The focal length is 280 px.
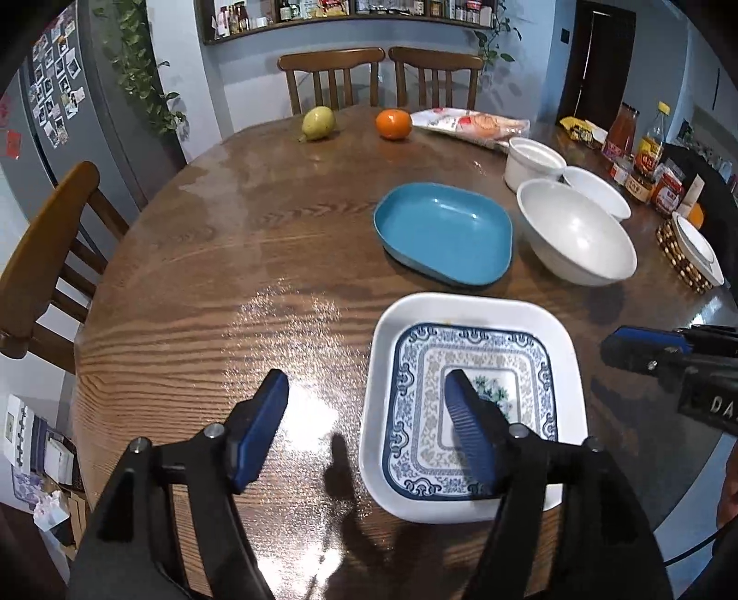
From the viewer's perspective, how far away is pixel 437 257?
0.249 metres

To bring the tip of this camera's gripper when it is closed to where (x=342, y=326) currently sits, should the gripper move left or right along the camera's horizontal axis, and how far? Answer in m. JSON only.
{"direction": "left", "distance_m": 0.021}

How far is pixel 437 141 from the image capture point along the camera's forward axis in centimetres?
42.1

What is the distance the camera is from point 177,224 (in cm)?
30.8

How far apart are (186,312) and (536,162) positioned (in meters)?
0.413

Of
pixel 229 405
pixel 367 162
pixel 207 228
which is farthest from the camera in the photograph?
pixel 367 162

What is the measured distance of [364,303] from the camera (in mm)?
225

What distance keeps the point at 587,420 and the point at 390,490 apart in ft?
0.528

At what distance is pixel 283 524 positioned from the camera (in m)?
0.129

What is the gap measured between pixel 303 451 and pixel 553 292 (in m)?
0.252

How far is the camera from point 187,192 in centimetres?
35.8

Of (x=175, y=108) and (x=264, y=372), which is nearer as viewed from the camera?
(x=264, y=372)

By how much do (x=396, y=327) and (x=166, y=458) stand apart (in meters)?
0.159

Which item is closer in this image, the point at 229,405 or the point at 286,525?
the point at 286,525

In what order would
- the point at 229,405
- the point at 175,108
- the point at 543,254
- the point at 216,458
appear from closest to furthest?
the point at 216,458
the point at 229,405
the point at 543,254
the point at 175,108

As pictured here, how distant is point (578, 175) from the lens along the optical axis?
30.3 centimetres

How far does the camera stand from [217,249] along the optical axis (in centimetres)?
27.1

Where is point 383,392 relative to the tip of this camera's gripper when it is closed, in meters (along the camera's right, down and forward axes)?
(0.008, 0.021, 0.041)

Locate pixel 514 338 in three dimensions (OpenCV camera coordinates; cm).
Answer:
(10.9, 2.7, 19.3)

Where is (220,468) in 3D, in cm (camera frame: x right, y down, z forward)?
(-4.2, 4.6, 6.0)

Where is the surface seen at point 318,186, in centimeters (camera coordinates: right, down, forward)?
(-6.6, -14.5, 33.2)

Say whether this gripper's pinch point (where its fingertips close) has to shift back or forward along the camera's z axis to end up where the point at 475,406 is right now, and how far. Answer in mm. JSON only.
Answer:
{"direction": "back", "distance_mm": 41}

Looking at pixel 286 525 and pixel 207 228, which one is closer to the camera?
pixel 286 525

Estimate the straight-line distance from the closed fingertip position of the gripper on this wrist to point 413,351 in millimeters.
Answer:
66

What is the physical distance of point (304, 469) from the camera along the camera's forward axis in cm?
15.2

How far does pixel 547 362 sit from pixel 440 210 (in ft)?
0.617

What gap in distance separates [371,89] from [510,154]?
0.976m
